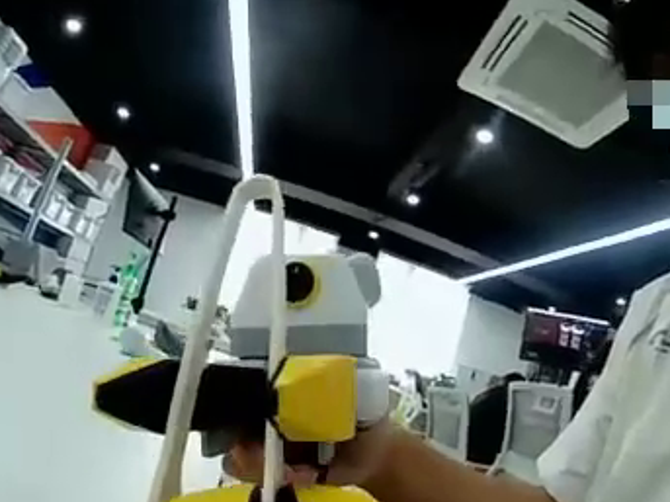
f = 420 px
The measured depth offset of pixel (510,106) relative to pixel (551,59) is 0.5 m.
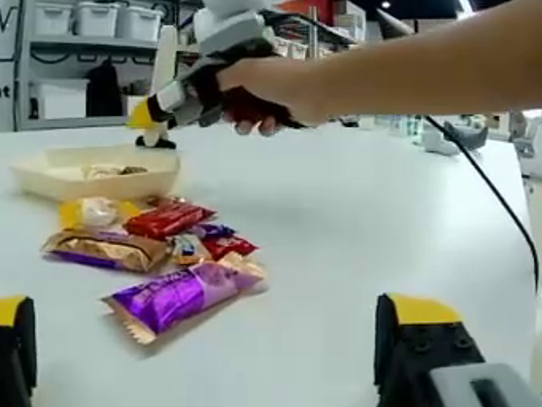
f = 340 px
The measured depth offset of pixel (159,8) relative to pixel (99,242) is 2.4 m.
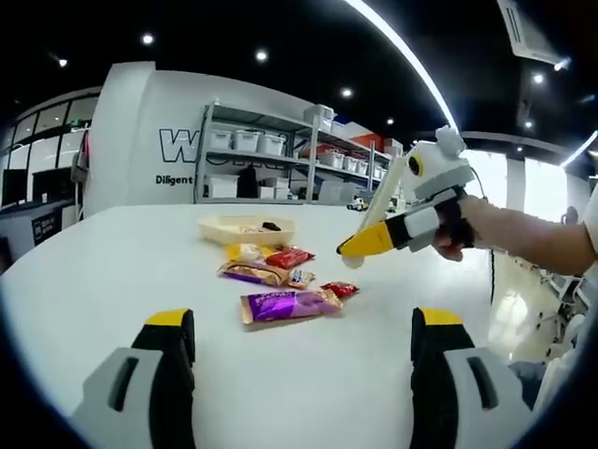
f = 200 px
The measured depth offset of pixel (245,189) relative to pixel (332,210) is 1.4 m.
